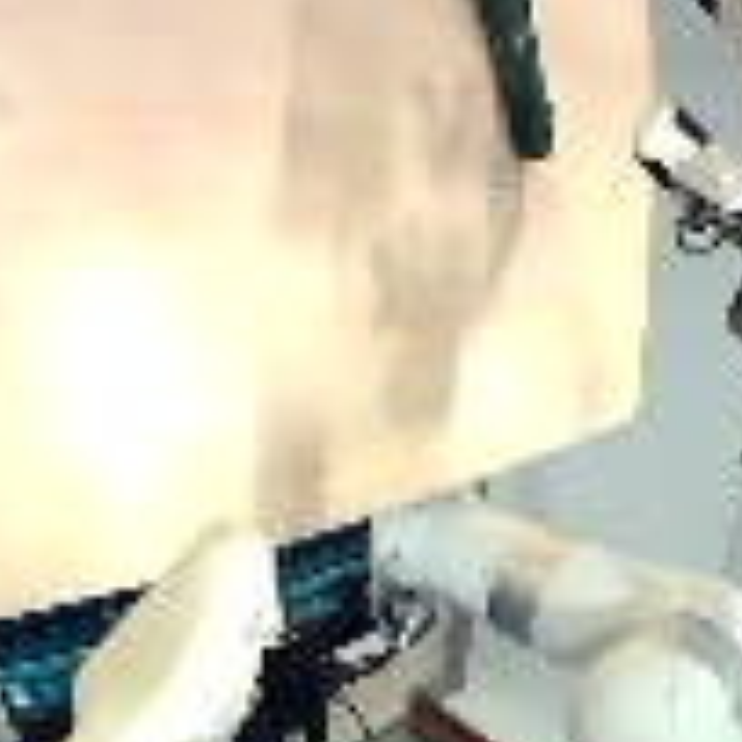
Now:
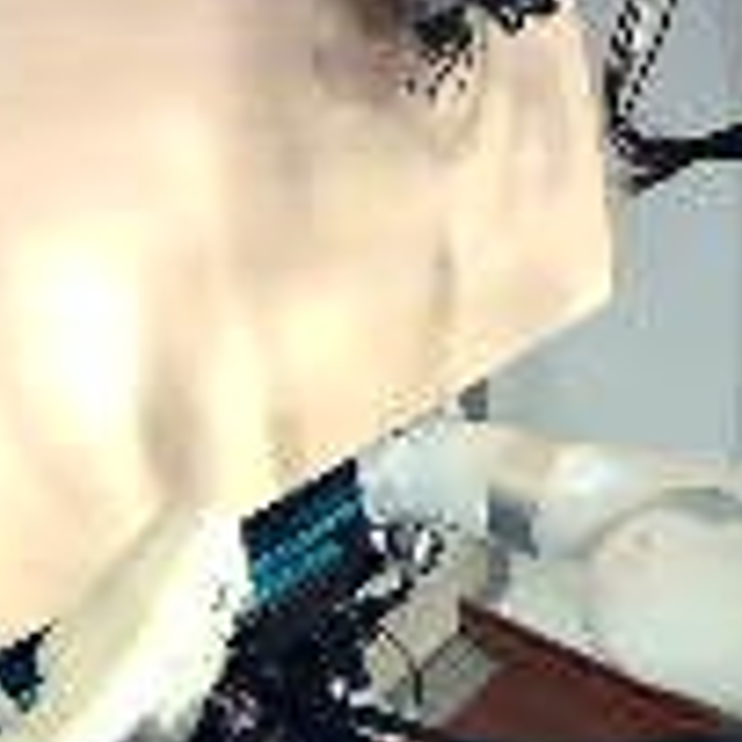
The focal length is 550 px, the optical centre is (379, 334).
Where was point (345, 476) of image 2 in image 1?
[356, 535]
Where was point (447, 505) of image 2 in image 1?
[452, 582]
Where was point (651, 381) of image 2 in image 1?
[646, 505]
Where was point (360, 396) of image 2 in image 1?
[391, 458]
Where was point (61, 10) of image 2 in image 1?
[196, 38]
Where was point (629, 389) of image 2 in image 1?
[624, 509]
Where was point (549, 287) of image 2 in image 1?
[579, 396]
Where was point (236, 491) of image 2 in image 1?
[249, 523]
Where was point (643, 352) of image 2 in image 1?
[644, 475]
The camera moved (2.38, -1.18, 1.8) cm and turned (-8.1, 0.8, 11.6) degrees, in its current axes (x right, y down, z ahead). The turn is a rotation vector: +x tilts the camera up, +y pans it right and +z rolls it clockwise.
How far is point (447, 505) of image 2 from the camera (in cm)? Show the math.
Match in image 1: (452, 582)
Lens distortion: too large to triangulate
Depth ≈ 42.6 cm
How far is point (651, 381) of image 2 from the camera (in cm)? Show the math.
Match in image 1: (646, 505)
Lens distortion: too large to triangulate
Depth ≈ 118.6 cm
